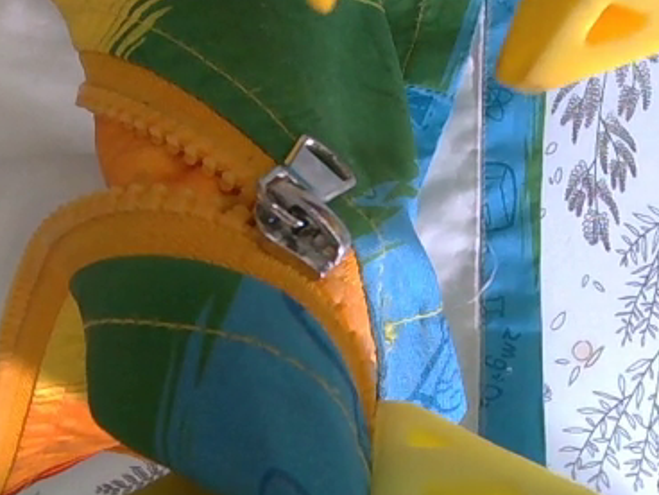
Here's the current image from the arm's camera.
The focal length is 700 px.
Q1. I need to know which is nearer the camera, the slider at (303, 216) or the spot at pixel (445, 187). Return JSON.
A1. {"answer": "slider at (303, 216)"}

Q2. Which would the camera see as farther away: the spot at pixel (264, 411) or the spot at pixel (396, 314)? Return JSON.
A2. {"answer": "spot at pixel (396, 314)"}

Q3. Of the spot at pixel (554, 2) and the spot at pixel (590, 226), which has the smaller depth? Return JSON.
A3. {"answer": "spot at pixel (554, 2)"}

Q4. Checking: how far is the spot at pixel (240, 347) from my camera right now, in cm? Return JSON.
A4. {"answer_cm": 6.8}

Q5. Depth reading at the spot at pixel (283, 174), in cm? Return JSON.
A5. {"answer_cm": 8.4}

